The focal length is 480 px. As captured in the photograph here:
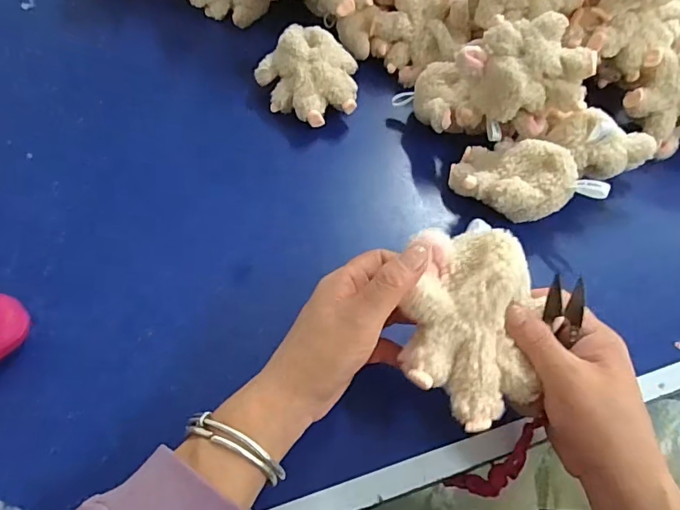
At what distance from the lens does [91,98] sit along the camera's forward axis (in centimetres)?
55.0

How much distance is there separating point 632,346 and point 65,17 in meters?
0.768

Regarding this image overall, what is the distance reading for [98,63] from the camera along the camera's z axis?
0.591m

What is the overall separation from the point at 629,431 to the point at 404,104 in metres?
0.406

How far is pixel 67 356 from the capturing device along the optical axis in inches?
14.23

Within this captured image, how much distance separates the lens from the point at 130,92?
22.02 inches

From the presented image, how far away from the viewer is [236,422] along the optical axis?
0.281m

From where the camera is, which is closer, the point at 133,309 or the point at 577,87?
the point at 133,309

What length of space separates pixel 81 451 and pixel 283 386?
0.517ft

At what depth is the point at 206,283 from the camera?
420mm

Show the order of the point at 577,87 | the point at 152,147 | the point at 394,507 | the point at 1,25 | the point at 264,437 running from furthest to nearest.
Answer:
the point at 394,507
the point at 1,25
the point at 152,147
the point at 577,87
the point at 264,437

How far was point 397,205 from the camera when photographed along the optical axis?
0.484 meters

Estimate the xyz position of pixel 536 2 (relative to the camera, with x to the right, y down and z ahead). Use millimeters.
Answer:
(212, -272, 516)

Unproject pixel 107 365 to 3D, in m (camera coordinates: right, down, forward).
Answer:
(-0.176, 0.084, 0.363)

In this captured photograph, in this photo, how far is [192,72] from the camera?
0.584 meters

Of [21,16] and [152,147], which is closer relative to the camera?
[152,147]

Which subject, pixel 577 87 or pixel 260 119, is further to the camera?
pixel 260 119

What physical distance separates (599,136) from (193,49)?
1.590 ft

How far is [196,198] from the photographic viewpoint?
0.473m

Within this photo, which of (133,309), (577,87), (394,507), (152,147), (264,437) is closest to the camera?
(264,437)

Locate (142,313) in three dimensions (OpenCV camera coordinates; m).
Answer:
(-0.162, 0.048, 0.394)

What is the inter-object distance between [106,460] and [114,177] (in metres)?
0.273

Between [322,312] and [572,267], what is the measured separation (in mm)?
275
